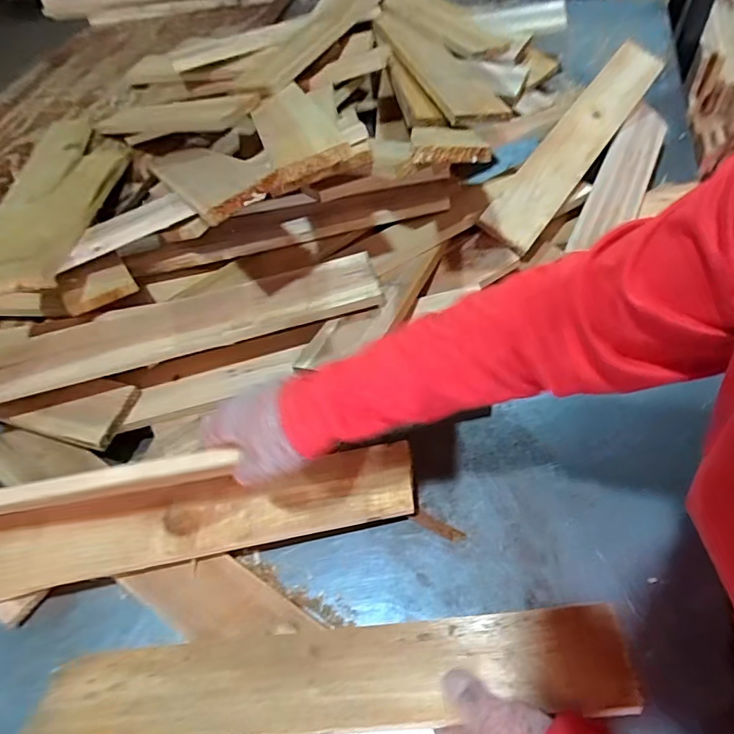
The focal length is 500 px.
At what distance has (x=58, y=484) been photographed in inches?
18.62

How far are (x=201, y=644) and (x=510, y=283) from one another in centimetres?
41.6

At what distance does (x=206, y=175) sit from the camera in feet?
2.229

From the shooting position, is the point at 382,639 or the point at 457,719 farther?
the point at 382,639

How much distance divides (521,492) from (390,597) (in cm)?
17.7

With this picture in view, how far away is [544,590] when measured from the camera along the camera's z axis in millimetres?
469

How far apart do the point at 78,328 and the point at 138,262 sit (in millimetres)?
126

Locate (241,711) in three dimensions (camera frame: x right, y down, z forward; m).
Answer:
(-0.098, 0.278, 0.409)

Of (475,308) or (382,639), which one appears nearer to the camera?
(475,308)

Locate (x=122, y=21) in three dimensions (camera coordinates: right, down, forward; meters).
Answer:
(-0.626, -0.903, 1.445)

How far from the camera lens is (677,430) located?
526mm

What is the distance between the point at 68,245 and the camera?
0.680 m

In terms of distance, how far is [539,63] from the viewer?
38.84 inches

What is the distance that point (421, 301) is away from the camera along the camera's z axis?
2.060 ft

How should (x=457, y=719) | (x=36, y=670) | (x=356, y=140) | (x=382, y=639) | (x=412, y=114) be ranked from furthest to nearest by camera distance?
(x=412, y=114) > (x=356, y=140) > (x=36, y=670) > (x=382, y=639) > (x=457, y=719)

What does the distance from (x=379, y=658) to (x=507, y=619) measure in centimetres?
11.1

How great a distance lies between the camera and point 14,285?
1.893 feet

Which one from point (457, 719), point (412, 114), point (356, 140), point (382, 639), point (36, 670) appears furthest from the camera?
point (412, 114)

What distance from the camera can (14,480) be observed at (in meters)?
0.606

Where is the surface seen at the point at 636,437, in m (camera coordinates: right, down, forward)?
(0.309, 0.081, 0.539)

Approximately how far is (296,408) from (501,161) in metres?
0.684

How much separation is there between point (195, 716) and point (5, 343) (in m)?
0.479

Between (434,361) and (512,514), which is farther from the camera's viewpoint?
(512,514)
